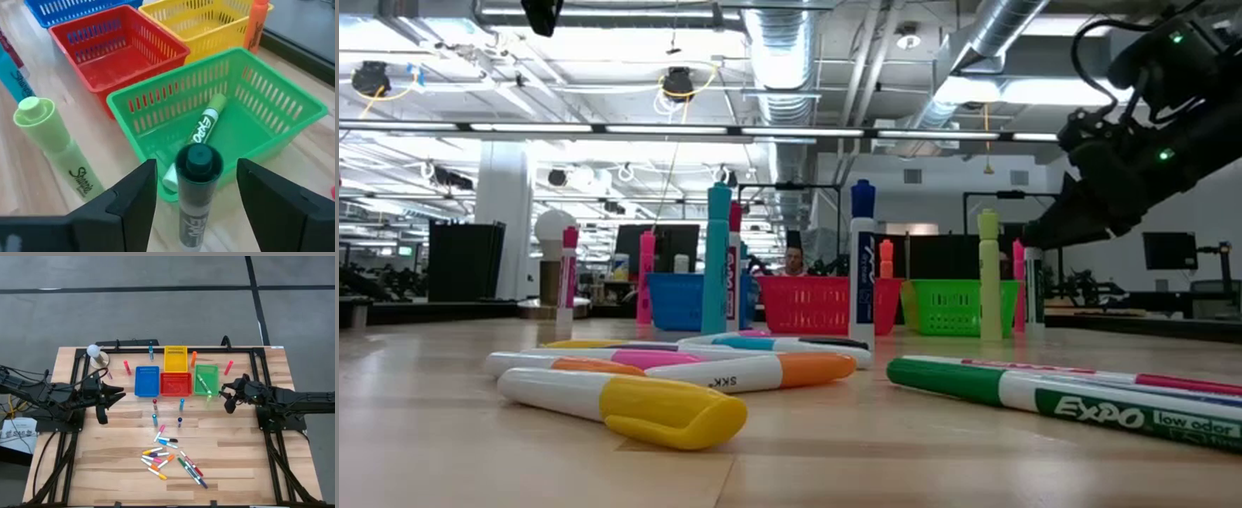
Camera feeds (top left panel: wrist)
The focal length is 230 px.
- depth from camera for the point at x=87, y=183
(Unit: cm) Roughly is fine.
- Estimated at 15 centimeters.
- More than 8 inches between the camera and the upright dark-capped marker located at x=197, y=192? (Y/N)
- N.
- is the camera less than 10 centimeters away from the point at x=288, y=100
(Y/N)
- N.
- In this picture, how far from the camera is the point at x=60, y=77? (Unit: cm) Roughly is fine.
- About 31 centimeters.
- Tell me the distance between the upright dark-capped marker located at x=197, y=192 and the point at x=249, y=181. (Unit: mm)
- It's about 22 millimeters.
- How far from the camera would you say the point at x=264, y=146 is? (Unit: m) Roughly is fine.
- 0.16 meters.
